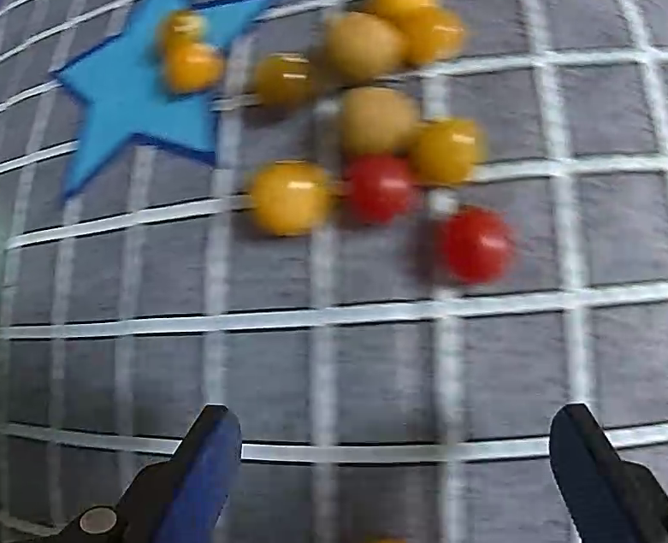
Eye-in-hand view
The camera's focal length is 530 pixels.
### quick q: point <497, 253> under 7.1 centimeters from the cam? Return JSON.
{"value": false}

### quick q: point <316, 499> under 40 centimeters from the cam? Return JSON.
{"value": true}

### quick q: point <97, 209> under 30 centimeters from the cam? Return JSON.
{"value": true}

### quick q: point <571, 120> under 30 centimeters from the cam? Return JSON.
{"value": true}

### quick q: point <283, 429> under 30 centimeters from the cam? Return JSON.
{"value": true}

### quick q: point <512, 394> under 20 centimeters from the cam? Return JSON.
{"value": true}

